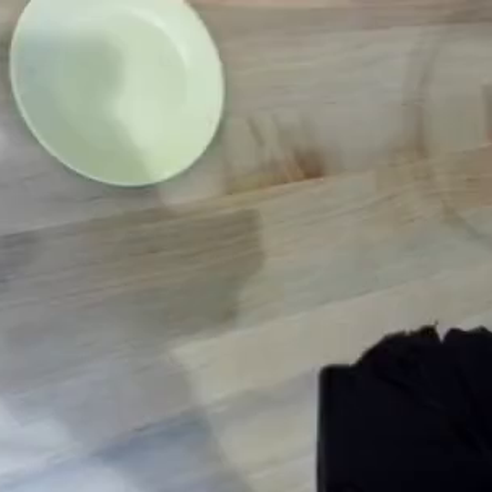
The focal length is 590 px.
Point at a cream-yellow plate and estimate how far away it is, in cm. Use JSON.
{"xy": [117, 72], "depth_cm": 33.4}
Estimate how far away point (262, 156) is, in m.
0.384
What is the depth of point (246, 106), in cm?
37.3
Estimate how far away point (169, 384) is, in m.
0.388
